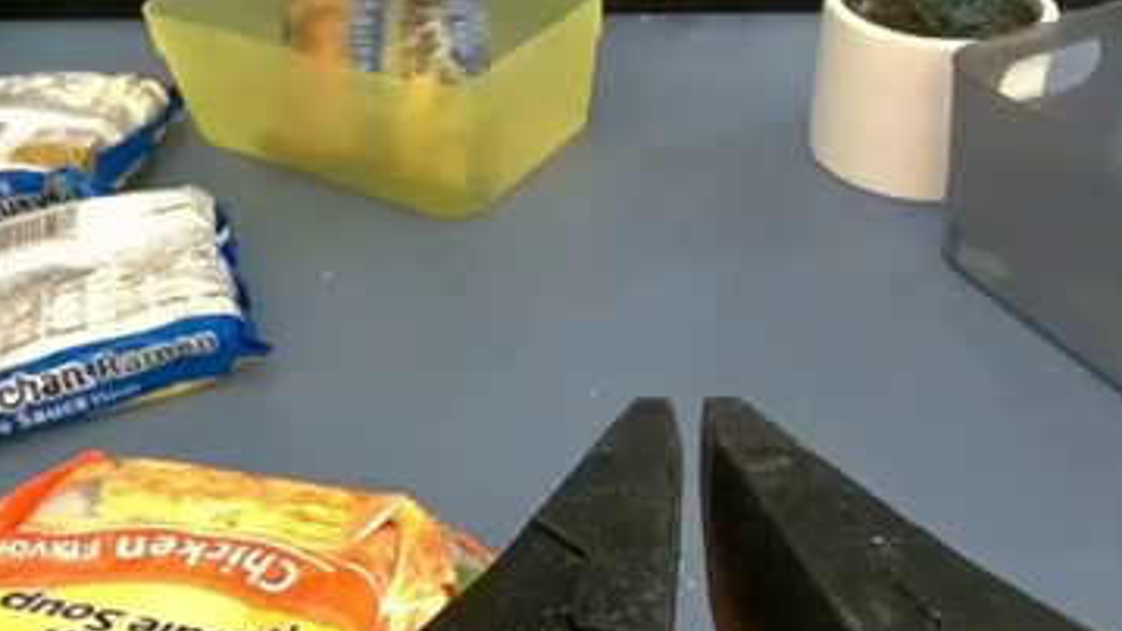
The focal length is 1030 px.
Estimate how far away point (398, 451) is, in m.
0.326
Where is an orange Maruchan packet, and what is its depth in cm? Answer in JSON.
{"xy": [148, 560], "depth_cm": 24.1}
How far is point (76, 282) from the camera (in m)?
0.355
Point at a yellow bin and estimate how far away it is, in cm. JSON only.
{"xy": [432, 145], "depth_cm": 41.9}
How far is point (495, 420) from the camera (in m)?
0.338
